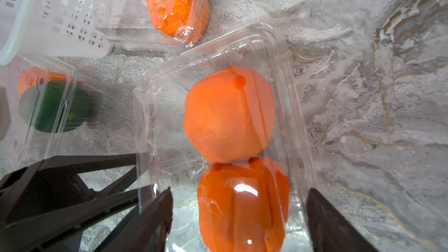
In the camera image, which side of the container at [173, 165] is the hand on: right or left?
[A] left
[B] right
-> B
Moving the green fruit at [40, 100] toward the container at [173, 165]: is that a move to the left or to the right in this view?
[A] right
[B] left
-> A
To reach the container at [173, 165] in this image, which way should the green fruit at [40, 100] go vertically?
[A] up
[B] down
-> B
Does 22 cm of forward motion overshoot the container at [173, 165], in terms of where the gripper's fingertips end up?
[A] No
[B] Yes
-> B
